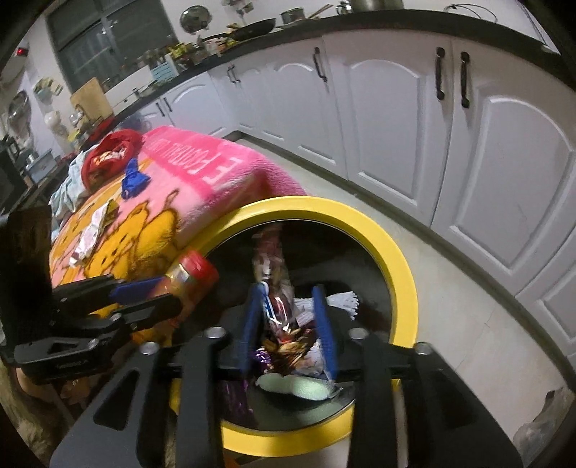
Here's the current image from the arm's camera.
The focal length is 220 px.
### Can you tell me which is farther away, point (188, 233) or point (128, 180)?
Point (128, 180)

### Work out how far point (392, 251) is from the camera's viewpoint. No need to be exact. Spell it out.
One hundred eighty-two millimetres

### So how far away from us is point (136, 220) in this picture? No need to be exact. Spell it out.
Two hundred fifty-eight millimetres

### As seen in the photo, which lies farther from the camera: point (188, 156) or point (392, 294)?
Point (188, 156)

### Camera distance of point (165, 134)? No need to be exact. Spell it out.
Five hundred sixty-six millimetres

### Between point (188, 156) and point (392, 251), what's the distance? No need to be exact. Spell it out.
Three hundred forty-six millimetres

